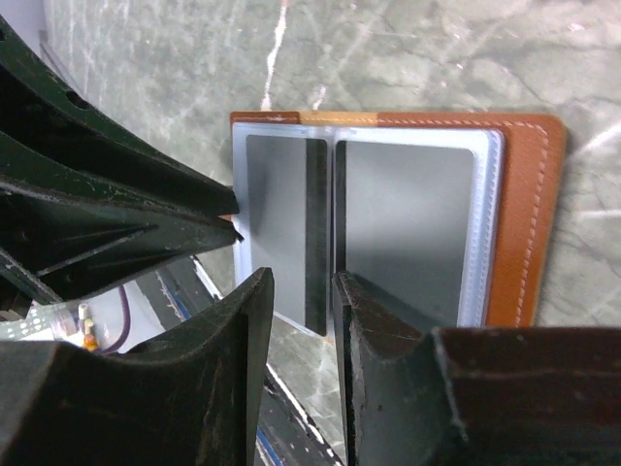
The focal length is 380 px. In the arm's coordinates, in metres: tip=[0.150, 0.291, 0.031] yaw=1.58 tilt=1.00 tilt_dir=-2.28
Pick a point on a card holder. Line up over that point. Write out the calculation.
Card holder: at (534, 135)
Going straight down, the gripper lands at: (329, 266)
Error right in the image ~ 0.068 m
Error up in the image ~ 0.054 m
Image right, in the arm's axes = (cos(yaw), sin(yaw)) = (cos(1.58), sin(1.58)) = (-0.009, 1.000)
Image up, in the arm's axes = (-sin(yaw), cos(yaw)) = (-1.000, -0.009)
Move = error right * image right + error up * image up = 0.068 * (-0.009, 1.000) + 0.054 * (-1.000, -0.009) = (-0.055, 0.068) m
New position = tip + move = (0.150, 0.291) + (-0.055, 0.068) = (0.095, 0.359) m
Distance to move = sqrt((-0.055)**2 + 0.068**2) = 0.087 m
Lined up to begin with (within 0.02 m)? 0.087 >= 0.02, so no
